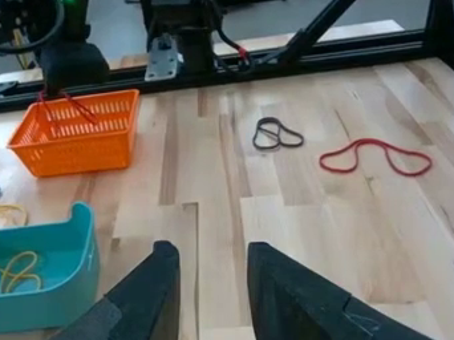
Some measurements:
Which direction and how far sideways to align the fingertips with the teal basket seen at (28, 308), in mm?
Left 122 millimetres
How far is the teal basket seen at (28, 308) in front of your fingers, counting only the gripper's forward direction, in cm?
17.7 centimetres
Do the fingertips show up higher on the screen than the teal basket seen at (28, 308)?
Yes
